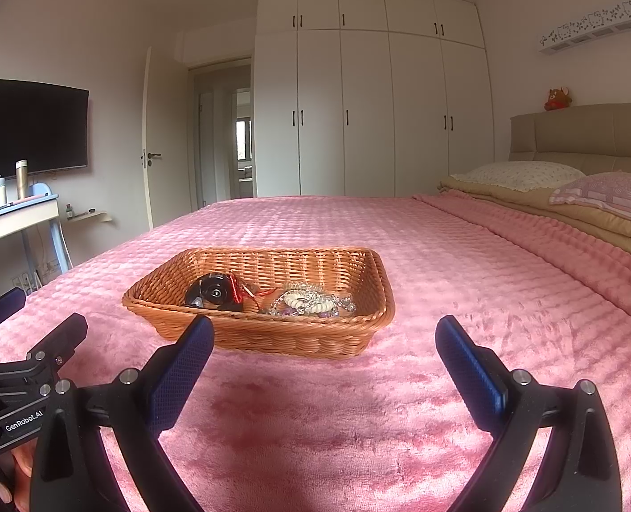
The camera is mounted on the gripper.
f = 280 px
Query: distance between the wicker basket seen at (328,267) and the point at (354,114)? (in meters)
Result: The actual distance between the wicker basket seen at (328,267) and the point at (354,114) is close to 1.945 m.
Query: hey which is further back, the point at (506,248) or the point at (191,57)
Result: When the point at (506,248) and the point at (191,57) are compared by camera distance, the farther is the point at (191,57).
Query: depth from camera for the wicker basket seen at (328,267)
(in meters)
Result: Along the camera's viewing axis, the wicker basket seen at (328,267) is 0.389 m out.
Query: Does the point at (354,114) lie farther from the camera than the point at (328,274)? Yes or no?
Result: Yes
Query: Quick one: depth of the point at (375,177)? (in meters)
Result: As far as I can tell, the point at (375,177) is 2.106 m from the camera.
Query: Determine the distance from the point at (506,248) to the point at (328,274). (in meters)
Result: The point at (506,248) and the point at (328,274) are 0.473 m apart.
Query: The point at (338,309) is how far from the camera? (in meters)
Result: Looking through the camera, the point at (338,309) is about 0.312 m away.
